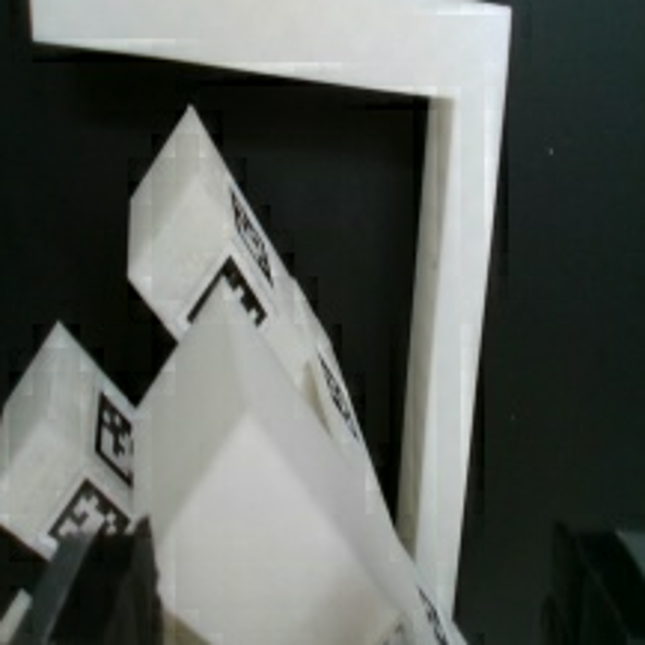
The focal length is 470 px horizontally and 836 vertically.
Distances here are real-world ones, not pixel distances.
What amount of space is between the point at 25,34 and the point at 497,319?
0.708 feet

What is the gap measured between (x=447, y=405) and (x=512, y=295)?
57 mm

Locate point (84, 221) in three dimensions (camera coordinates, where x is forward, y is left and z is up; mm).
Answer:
(200, 101, 24)

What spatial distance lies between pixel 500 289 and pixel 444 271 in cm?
5.1

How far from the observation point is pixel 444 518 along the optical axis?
7.98 inches

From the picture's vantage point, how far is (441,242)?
0.614ft

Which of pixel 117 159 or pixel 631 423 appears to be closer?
pixel 117 159

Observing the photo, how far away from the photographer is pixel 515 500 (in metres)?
0.244

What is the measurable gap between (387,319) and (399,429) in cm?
3.3

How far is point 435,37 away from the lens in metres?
0.175

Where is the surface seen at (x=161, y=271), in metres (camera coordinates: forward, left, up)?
(0.134, 0.046, 0.008)

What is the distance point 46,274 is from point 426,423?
166 millimetres

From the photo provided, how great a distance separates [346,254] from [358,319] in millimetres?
19

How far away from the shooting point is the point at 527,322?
0.228 m

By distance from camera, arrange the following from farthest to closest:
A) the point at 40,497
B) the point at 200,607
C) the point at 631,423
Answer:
the point at 631,423, the point at 40,497, the point at 200,607

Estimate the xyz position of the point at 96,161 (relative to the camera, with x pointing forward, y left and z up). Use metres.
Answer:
(0.196, 0.094, 0.038)

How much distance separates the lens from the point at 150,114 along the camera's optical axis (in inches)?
7.69

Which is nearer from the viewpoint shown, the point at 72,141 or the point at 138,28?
the point at 138,28

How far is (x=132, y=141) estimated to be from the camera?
0.645 feet

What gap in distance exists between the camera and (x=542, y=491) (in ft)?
0.803

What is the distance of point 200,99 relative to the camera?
0.196 meters

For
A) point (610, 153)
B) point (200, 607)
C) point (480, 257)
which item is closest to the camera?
point (200, 607)

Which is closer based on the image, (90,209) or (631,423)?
(90,209)
